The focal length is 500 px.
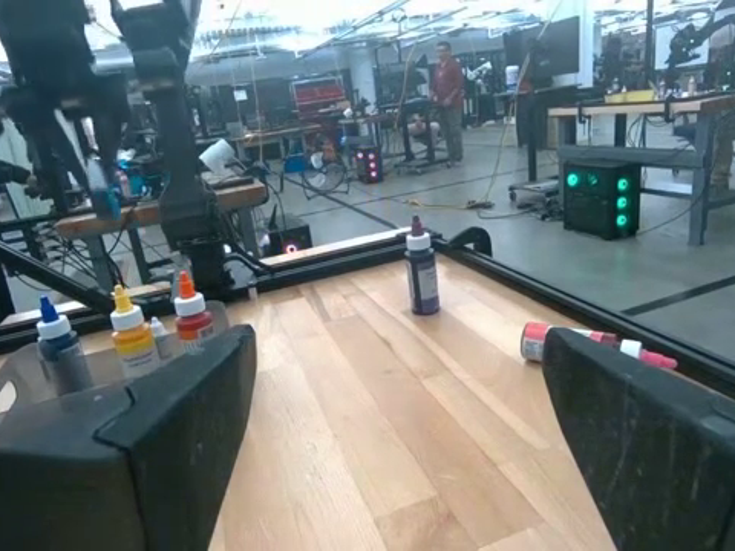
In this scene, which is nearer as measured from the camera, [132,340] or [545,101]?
[132,340]

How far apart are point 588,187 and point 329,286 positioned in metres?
2.937

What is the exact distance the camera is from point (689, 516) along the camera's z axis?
6.8 centimetres

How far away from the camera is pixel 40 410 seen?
362 mm

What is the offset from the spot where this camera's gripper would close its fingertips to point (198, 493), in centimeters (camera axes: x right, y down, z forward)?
(-3.4, 1.6, -3.2)

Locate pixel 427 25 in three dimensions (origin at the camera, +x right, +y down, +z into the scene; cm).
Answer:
(53.8, -222.9, 439.8)

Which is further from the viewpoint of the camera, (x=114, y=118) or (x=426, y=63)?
(x=426, y=63)

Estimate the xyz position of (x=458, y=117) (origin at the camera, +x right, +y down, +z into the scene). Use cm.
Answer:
(84.6, -147.5, 462.1)

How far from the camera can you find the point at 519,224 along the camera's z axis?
371.5 cm

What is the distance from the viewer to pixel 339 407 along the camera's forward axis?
0.442 meters

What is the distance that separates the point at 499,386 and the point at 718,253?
9.650ft

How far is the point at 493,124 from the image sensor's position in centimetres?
487.0

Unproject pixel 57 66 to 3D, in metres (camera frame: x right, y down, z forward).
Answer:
(-0.238, -0.160, 0.369)

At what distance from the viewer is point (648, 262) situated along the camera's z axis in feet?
9.020

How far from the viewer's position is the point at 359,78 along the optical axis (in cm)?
452.7

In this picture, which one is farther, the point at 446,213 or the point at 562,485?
the point at 446,213

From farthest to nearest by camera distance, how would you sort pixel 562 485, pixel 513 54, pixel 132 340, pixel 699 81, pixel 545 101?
pixel 513 54 → pixel 545 101 → pixel 699 81 → pixel 132 340 → pixel 562 485

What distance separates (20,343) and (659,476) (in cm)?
81.0

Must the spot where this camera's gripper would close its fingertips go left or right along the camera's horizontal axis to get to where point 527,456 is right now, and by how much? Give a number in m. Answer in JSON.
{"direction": "right", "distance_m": 0.106}

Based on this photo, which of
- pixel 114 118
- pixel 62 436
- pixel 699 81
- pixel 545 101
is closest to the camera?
pixel 62 436

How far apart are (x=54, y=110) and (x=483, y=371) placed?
16.75 inches

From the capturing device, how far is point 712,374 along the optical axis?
0.393 metres

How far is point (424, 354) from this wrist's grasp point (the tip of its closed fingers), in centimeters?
41.0

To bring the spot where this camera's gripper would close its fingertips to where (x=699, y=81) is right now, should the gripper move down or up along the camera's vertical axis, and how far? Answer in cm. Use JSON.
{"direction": "up", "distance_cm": 99.3}

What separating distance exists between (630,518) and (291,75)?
4.718 metres

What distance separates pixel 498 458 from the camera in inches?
14.03

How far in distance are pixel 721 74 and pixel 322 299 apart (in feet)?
8.944
